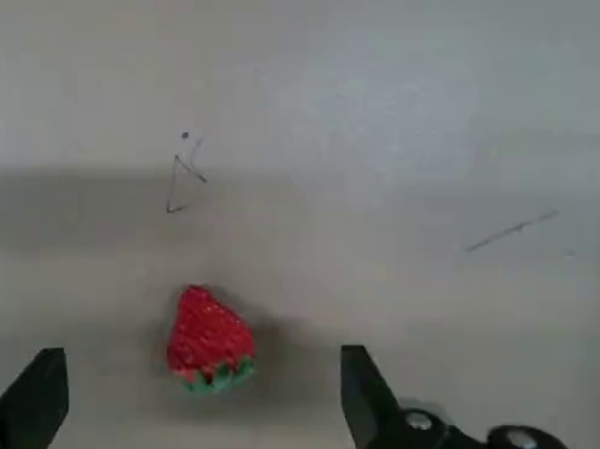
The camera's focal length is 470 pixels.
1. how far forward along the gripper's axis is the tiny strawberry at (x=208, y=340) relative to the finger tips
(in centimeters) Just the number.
0.6
